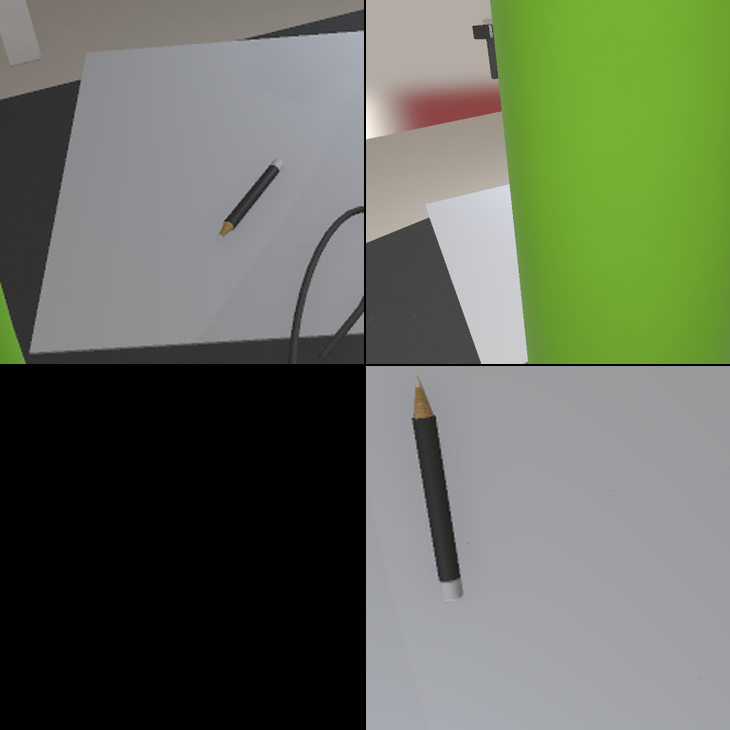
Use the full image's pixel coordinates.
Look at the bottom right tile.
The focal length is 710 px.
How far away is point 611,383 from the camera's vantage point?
0.338 metres

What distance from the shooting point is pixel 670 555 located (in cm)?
36.7

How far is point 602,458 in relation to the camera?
13.76 inches

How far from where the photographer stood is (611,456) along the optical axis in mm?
349

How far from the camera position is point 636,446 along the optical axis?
348mm

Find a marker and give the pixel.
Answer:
[436,495]
